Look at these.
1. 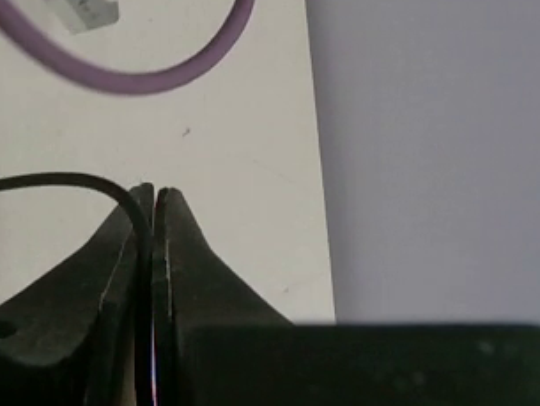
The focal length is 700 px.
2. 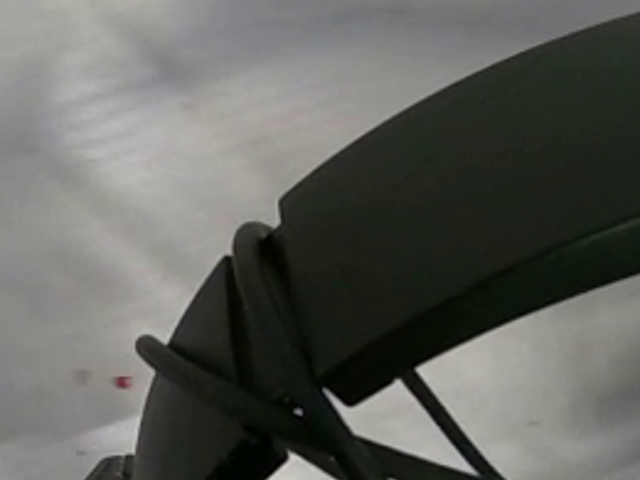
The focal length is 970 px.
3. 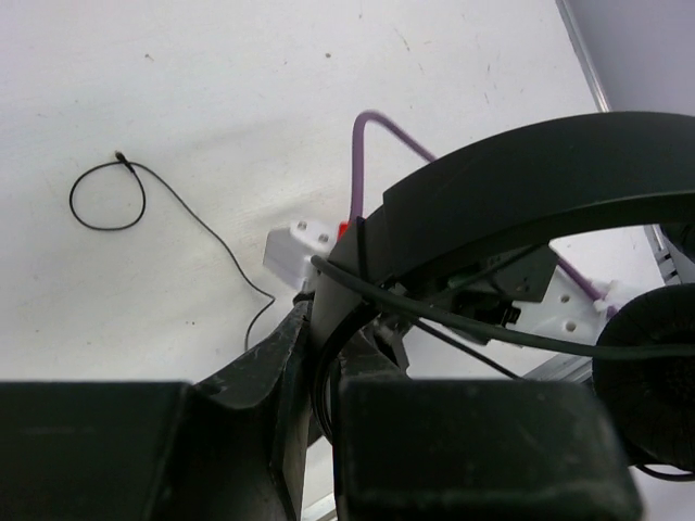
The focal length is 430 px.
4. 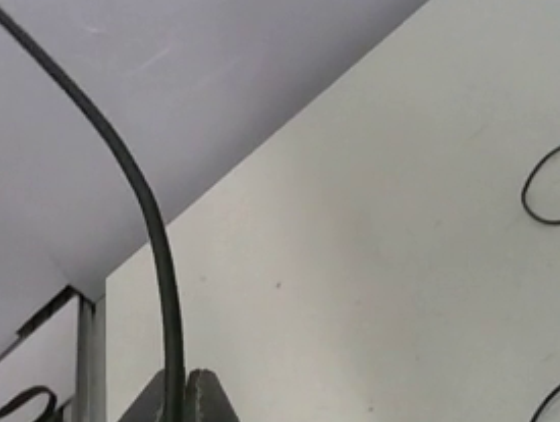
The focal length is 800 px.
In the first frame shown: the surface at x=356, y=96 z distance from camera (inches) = 25.4
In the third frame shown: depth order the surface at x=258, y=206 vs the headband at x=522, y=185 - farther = surface at x=258, y=206
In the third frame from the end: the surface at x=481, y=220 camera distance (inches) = 3.1
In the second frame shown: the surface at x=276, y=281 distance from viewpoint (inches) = 3.5
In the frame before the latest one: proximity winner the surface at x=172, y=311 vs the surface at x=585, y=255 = surface at x=172, y=311
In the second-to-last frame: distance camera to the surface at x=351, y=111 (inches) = 20.8
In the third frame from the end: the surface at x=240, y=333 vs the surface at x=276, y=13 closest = surface at x=240, y=333
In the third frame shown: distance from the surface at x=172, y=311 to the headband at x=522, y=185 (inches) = 17.3
